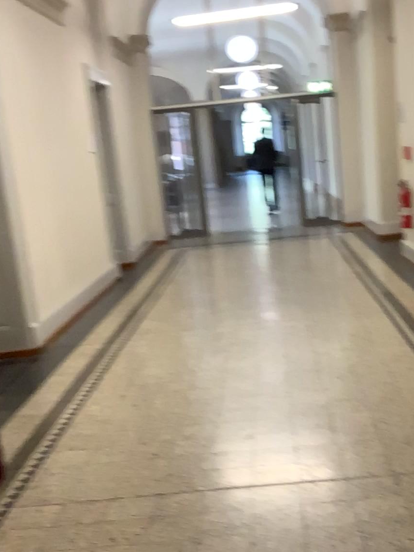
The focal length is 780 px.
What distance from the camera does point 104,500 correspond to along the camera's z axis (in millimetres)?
3279

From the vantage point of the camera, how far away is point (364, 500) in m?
2.99

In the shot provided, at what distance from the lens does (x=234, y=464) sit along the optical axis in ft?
11.5

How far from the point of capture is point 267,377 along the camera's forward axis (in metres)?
4.74

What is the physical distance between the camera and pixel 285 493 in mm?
3137

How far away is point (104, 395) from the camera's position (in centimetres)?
475
